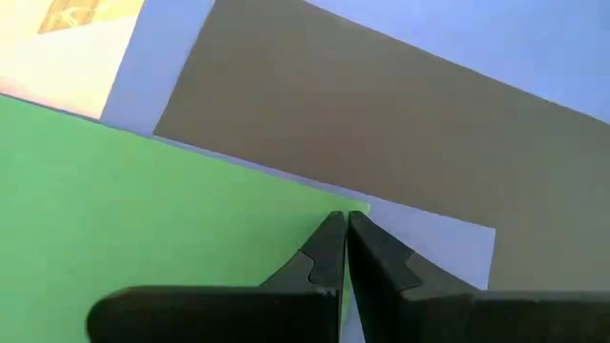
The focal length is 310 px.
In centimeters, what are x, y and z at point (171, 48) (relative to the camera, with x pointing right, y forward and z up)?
(-5.0, 11.2, 4.7)

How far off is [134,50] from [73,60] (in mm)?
21

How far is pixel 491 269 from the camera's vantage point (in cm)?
11.8

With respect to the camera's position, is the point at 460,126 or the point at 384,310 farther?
the point at 460,126

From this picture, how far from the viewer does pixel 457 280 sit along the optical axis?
0.060 meters

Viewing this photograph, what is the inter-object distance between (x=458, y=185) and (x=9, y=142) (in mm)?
159

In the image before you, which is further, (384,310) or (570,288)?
(570,288)

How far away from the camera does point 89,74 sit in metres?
0.107

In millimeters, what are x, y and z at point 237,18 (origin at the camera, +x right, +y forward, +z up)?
(-27, 118, 60)

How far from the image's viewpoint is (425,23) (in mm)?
129

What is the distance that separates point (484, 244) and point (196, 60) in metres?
0.129

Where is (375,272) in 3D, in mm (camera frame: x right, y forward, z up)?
(15, 70, -22)

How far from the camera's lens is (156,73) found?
11.0 cm

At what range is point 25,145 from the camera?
100 mm

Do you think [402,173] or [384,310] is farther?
[402,173]

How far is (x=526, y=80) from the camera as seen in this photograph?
132mm

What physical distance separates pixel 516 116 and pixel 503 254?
0.057 metres

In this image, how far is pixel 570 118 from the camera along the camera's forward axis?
0.132 m

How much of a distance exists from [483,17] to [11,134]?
0.185 m

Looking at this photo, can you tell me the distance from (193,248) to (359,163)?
0.066m

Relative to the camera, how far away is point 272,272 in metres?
0.106
